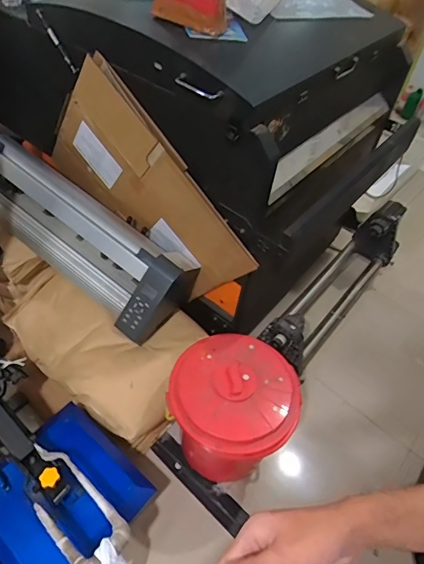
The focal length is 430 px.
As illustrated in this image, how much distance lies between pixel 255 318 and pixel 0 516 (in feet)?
3.02

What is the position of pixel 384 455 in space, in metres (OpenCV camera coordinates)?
(0.661, 0.662, 1.736)

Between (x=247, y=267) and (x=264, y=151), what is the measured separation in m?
0.37

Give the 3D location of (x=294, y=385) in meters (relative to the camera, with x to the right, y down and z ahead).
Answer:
(0.236, 0.298, 1.282)

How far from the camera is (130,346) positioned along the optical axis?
1437mm

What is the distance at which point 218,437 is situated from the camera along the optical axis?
115.5cm

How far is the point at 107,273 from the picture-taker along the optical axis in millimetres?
1460

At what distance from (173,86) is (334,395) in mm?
1315

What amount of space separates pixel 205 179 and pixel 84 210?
43.7 cm

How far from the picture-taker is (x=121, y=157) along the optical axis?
135.4 cm

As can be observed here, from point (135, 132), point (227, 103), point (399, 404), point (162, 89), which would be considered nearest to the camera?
point (227, 103)

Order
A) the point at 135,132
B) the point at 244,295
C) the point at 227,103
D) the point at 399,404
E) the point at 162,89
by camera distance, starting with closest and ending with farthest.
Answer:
1. the point at 227,103
2. the point at 162,89
3. the point at 135,132
4. the point at 244,295
5. the point at 399,404

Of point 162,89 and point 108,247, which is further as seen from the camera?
point 108,247

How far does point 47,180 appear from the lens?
1406mm

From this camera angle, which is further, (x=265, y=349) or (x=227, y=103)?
(x=265, y=349)

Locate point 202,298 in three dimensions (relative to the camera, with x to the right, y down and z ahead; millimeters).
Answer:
(-36, 58, 1549)

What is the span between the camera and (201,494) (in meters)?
1.42

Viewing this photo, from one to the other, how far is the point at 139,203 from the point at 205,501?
38.81 inches

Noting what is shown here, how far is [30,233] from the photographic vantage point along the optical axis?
152.6cm

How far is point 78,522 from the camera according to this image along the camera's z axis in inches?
44.02

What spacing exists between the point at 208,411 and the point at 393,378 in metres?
1.01

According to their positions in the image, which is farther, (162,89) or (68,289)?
(68,289)

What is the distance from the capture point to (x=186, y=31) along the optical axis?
1.14 metres
